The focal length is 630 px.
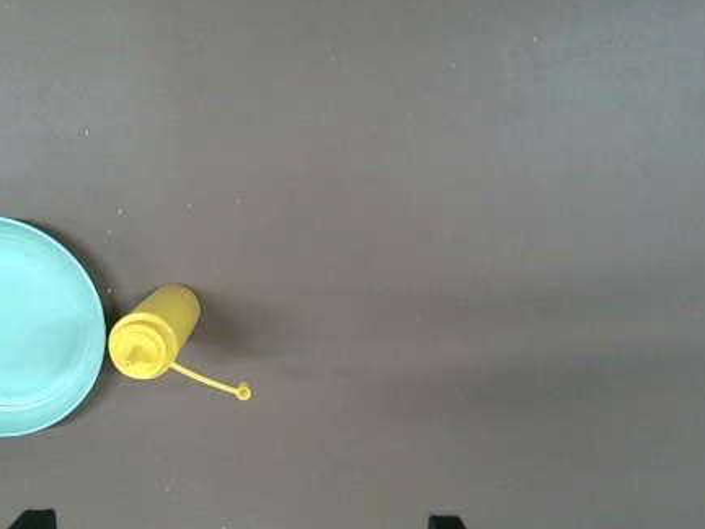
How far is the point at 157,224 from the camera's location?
546 mm

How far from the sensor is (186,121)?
0.538 m

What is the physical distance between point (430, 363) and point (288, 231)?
7.10 inches

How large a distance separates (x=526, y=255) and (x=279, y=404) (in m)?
0.263

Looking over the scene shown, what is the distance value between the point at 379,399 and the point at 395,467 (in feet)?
0.238

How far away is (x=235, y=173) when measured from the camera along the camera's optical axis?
1.801 feet

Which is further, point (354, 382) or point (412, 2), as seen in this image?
point (354, 382)

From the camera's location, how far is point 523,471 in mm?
621

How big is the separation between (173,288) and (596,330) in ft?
1.279

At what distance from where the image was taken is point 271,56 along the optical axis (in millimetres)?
539

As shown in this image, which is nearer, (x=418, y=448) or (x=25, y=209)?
(x=25, y=209)

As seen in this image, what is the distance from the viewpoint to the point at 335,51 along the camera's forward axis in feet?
1.789

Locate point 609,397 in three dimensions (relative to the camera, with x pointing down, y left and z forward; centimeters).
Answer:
(12.8, -24.3, 62.0)

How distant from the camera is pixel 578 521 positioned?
636mm

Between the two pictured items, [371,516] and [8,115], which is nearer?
[8,115]

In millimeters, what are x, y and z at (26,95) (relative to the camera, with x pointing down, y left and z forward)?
(-144, 277, 519)

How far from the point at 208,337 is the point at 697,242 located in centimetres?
45.6

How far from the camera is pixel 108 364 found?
0.558 metres

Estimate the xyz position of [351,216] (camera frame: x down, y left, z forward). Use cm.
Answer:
(-4.2, 0.2, 56.5)

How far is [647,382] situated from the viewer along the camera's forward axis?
62.2 centimetres

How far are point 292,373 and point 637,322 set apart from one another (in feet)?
1.064
